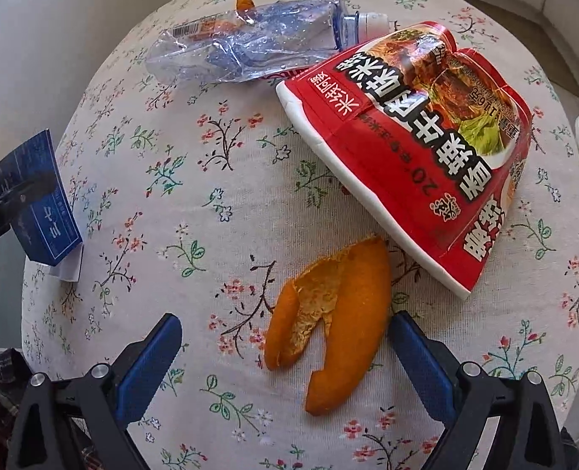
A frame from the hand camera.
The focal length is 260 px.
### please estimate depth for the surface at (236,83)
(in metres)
Estimated at 0.168 meters.

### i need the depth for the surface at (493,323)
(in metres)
I'd say 0.091 meters.

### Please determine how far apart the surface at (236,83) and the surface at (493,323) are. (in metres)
Straight line: 0.222 meters.

